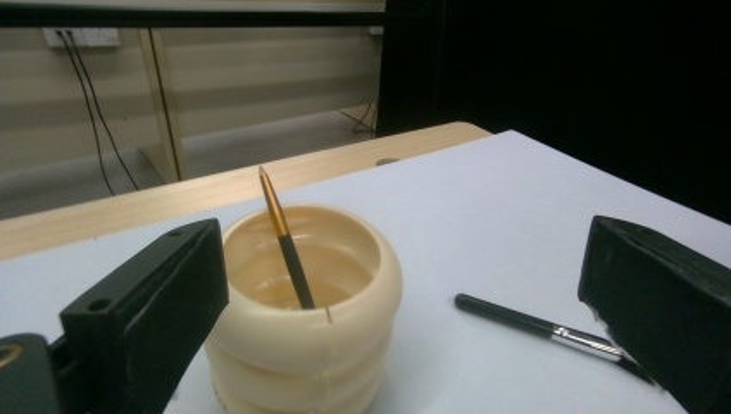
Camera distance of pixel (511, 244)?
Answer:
Around 14.6 inches.
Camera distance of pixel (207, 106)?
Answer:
Around 55.4 inches.
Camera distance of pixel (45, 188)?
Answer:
Around 50.6 inches.
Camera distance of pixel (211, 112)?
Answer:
Around 56.2 inches.
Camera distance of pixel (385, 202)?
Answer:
Around 16.2 inches.
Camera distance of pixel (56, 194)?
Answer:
Around 51.4 inches.
